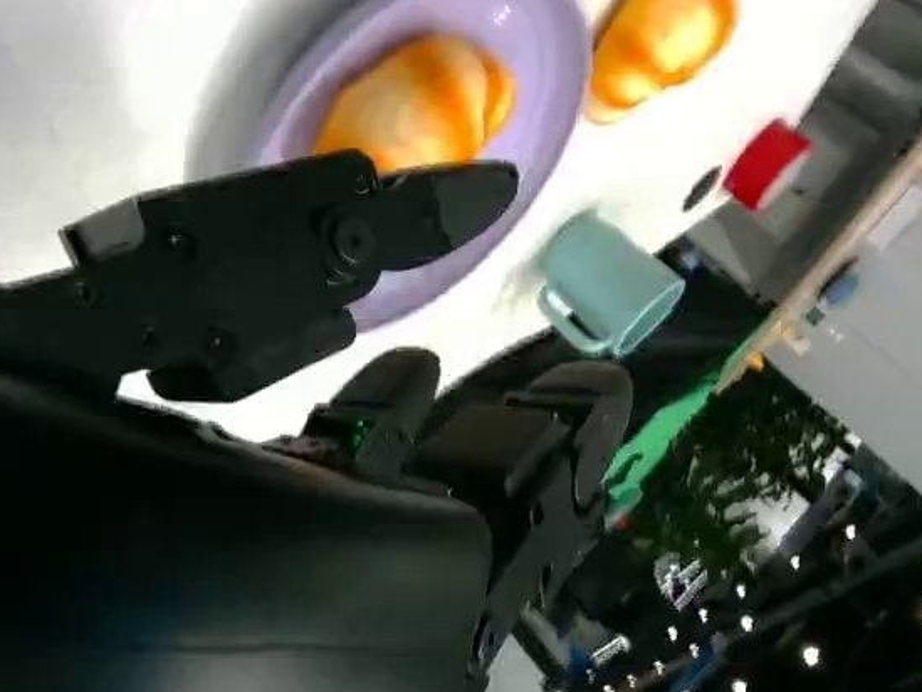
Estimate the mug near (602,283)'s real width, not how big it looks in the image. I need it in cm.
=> 11.1 centimetres
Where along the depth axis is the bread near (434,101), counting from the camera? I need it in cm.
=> 25.5 centimetres
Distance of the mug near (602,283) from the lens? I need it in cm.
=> 50.0 centimetres
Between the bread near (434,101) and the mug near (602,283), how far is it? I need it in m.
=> 0.268 metres
